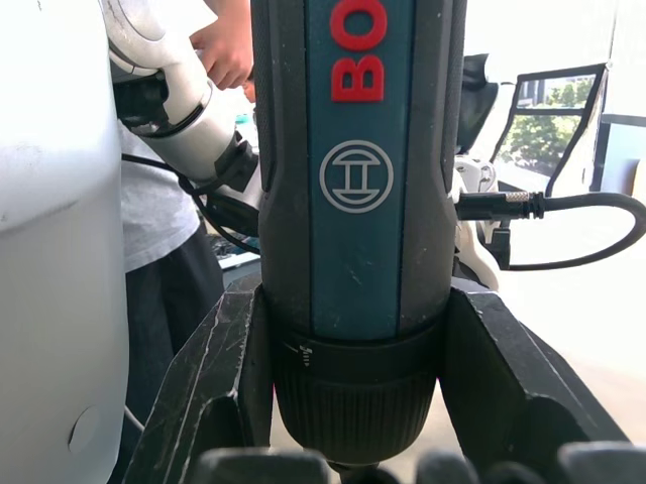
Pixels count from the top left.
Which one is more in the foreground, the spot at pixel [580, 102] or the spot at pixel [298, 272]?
the spot at pixel [298, 272]
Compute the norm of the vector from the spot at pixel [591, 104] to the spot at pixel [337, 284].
Best guess: 1084 millimetres.
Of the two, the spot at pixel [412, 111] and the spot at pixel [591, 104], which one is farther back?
The spot at pixel [591, 104] is further.
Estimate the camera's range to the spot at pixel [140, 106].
Approximately 244 millimetres.
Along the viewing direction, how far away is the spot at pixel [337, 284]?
Somewhere near 68 millimetres.
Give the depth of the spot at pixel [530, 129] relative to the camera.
It's about 990 millimetres away.
